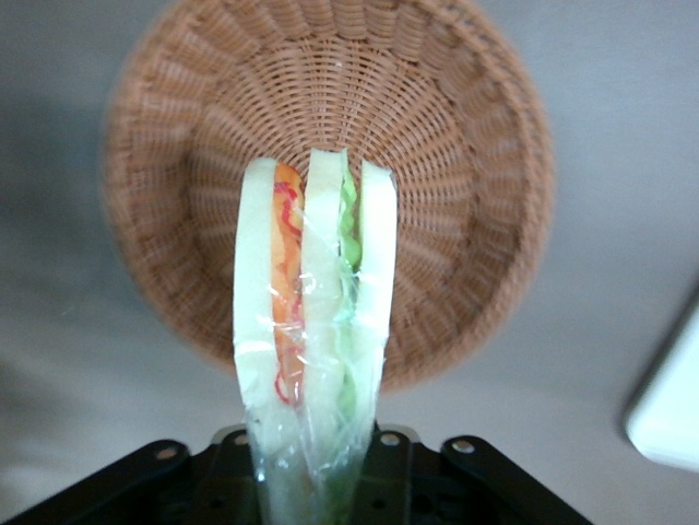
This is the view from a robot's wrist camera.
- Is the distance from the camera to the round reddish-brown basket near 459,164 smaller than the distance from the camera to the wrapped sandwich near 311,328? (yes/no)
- No
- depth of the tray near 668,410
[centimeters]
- About 37.7 centimetres
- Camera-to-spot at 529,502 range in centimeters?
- About 9.1 centimetres
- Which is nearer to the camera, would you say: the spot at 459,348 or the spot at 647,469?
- The spot at 459,348
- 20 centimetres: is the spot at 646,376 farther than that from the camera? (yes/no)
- Yes
